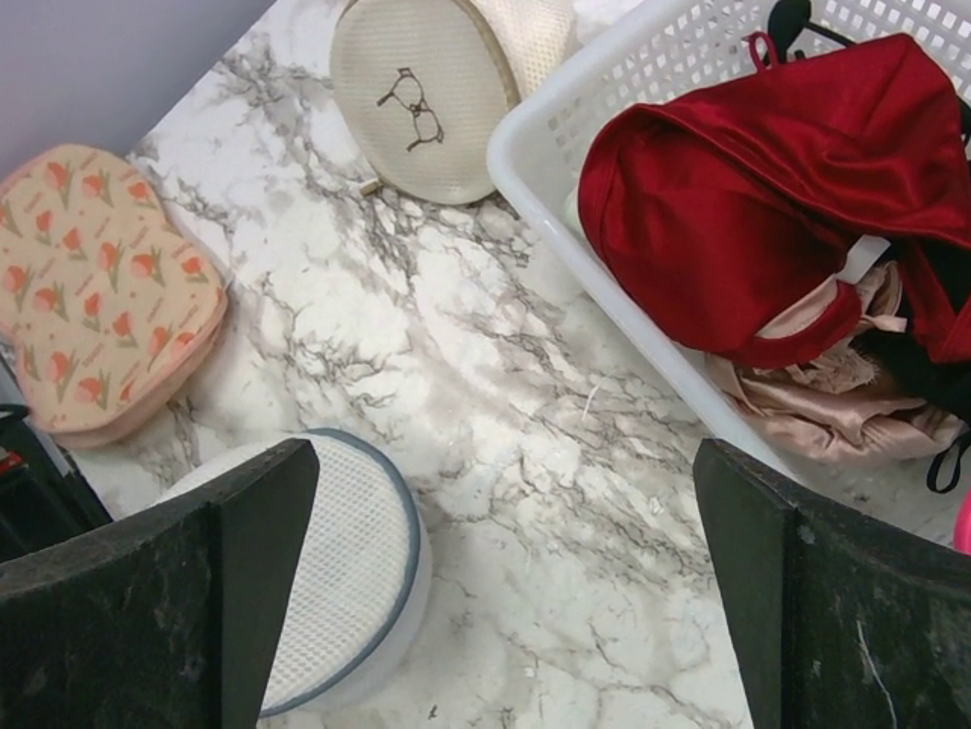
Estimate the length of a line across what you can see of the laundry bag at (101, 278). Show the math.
Physical size ≈ 17.1 cm
Opposite edges: (13, 350), (169, 223)
Size in the image = √((169 − 13)² + (350 − 223)²) = 201 px
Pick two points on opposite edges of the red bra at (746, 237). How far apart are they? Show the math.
Physical size ≈ 16.7 cm
Opposite edges: (609, 266), (970, 190)
Size in the image = √((970 − 609)² + (266 − 190)²) = 369 px
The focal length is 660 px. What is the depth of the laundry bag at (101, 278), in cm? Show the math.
Depth = focal length × physical size / size in the image = 660 × 17.1 / 201 = 56.1 cm
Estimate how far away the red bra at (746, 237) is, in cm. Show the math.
Depth = focal length × physical size / size in the image = 660 × 16.7 / 369 = 29.9 cm
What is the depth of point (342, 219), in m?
0.543
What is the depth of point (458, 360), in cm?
46.9
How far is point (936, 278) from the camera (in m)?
0.308
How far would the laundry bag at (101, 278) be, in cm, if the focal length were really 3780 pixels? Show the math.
Depth = focal length × physical size / size in the image = 3780 × 17.1 / 201 = 321.6 cm
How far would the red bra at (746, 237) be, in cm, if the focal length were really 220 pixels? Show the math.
Depth = focal length × physical size / size in the image = 220 × 16.7 / 369 = 10.0 cm
